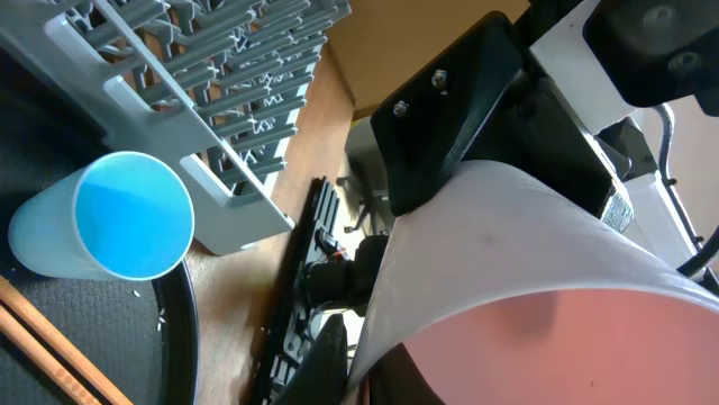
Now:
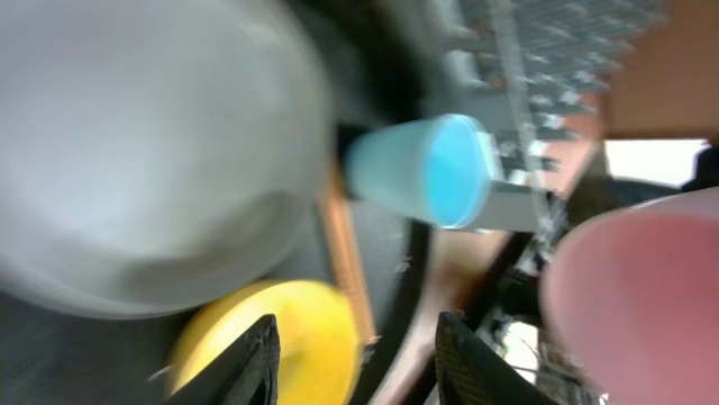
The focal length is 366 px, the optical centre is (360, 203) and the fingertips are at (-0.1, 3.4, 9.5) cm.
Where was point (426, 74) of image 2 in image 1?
[89, 111]
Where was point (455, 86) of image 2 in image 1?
[124, 117]
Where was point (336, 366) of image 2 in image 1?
out of view
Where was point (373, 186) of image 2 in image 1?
[50, 261]
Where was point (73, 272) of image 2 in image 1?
out of view
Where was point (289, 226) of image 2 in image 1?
out of view
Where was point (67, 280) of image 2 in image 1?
out of view
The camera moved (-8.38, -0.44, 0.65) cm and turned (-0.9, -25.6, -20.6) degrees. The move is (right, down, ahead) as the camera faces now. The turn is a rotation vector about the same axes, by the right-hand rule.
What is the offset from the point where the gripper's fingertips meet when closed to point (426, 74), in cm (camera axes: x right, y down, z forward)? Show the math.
Match in image 1: (89, 111)
Lens distortion: small
Corrected for the turn = (89, 111) rotated by (0.9, 25.6, 20.6) degrees = (326, 72)
Shift in x = 326 - 426 = -100 px
Pixels from centre = 326 - 360 = -34 px
Depth = (focal length * move right - pixels from centre * move ahead) / shift = (366 * (-8.38) - (-34) * 0.65) / (-100) = (-3067.08 - (-22.1)) / (-100) = -3044.98 / (-100) = 30.4 cm
Right of the camera = (x - centre x) * depth / focal length = (426 - 360) * 30.4 / 366 = 5.5 cm
Down from the camera = (y - centre y) * depth / focal length = (74 - 203) * 30.4 / 366 = -10.7 cm
From the fingertips = (right, down, depth) - fingertips = (5.5, -10.7, 30.4) - (-0.1, 3.4, 9.5) = (5.6, -14.1, 20.9) cm
Between the fingers? no
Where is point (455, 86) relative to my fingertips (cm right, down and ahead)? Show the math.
Match in image 1: (124, 117)
Lens distortion: small
Corrected for the turn = (124, 117) rotated by (0.9, 25.6, 20.6) degrees = (348, 83)
Shift in x = 348 - 455 = -107 px
Pixels from centre = 348 - 360 = -12 px
Depth = (focal length * move right - pixels from centre * move ahead) / shift = (366 * (-8.38) - (-12) * 0.65) / (-107) = (-3067.08 - (-7.8)) / (-107) = -3059.28 / (-107) = 28.6 cm
Right of the camera = (x - centre x) * depth / focal length = (455 - 360) * 28.6 / 366 = 7.4 cm
Down from the camera = (y - centre y) * depth / focal length = (86 - 203) * 28.6 / 366 = -9.1 cm
From the fingertips = (right, down, depth) - fingertips = (7.4, -9.1, 28.6) - (-0.1, 3.4, 9.5) = (7.5, -12.5, 19.1) cm
Between the fingers? no
